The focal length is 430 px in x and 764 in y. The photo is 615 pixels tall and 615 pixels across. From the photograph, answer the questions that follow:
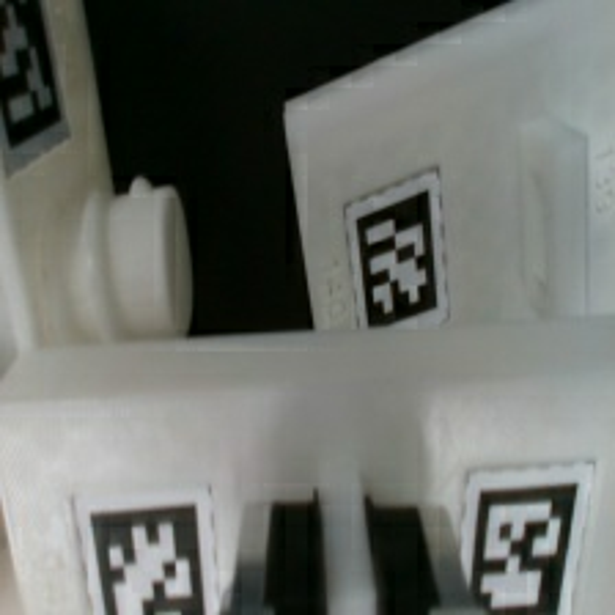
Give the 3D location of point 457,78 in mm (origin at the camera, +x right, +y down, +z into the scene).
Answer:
(38, -33, 112)

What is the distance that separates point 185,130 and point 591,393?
0.342 feet

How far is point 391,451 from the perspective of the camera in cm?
7.2

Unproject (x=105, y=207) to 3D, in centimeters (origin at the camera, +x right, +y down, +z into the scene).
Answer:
(-4.5, -1.2, 9.6)

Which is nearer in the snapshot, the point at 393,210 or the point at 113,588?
the point at 113,588

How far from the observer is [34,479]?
0.235ft

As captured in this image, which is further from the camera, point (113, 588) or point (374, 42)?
point (374, 42)

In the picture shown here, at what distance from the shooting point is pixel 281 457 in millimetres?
72

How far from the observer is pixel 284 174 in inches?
5.03

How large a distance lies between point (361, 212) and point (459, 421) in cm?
5.5

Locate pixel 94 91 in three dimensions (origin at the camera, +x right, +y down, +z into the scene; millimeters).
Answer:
(-60, -33, 120)

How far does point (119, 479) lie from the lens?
7.3 centimetres

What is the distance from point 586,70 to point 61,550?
0.133 meters

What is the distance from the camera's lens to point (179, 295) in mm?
101

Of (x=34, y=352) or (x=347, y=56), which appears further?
(x=347, y=56)

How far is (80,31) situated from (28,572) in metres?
0.078

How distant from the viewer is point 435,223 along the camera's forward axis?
12.0 cm

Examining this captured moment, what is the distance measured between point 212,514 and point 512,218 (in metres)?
0.091

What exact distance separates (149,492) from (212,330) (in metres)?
0.066

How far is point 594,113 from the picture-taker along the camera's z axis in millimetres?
114

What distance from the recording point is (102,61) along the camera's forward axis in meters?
0.120
